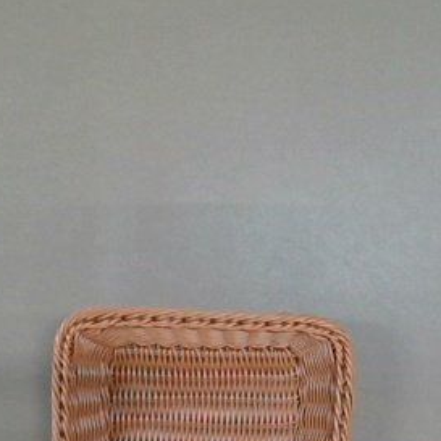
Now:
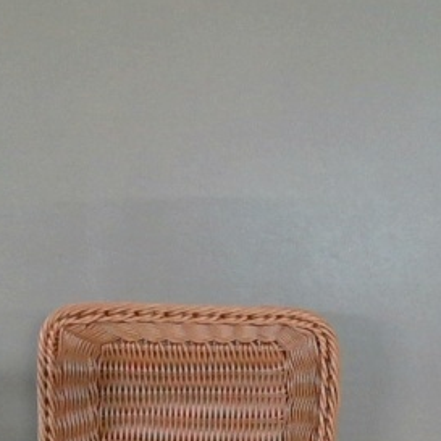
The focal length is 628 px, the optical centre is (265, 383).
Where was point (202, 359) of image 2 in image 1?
[215, 364]
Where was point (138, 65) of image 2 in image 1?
[154, 69]
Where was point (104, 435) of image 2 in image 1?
[115, 439]
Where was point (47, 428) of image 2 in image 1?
[61, 433]
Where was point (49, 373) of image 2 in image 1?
[64, 378]
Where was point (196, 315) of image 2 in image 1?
[213, 321]
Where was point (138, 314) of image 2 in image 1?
[155, 319]
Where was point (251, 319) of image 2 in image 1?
[268, 325]
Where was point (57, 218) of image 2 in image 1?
[70, 221]
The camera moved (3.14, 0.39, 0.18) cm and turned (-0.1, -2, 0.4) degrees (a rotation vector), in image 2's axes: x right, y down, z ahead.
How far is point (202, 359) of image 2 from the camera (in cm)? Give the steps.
In image 1: (215, 364)
Lens distortion: small
Corrected for the turn = (215, 364) rotated by (0.1, 2, -0.4) degrees = (237, 363)
Disparity in x = 237 - 202 = 35 px
Pixels from centre = 237 - 265 = -28 px
Depth = (focal length · move right - pixels from centre · move ahead) / disparity = (628 · 3.14 - (-28) · 0.18) / 35 = (1971.92 - (-5.04)) / 35 = 1976.96 / 35 = 56.5 cm
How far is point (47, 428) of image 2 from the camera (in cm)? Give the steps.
In image 1: (61, 433)
Lens distortion: small
Corrected for the turn = (61, 433) rotated by (0.1, 2, -0.4) degrees = (85, 433)
Disparity in x = 85 - 47 = 38 px
Pixels from centre = 85 - 265 = -180 px
Depth = (focal length · move right - pixels from centre · move ahead) / disparity = (628 · 3.14 - (-180) · 0.18) / 38 = (1971.92 - (-32.4)) / 38 = 2004.32 / 38 = 52.7 cm
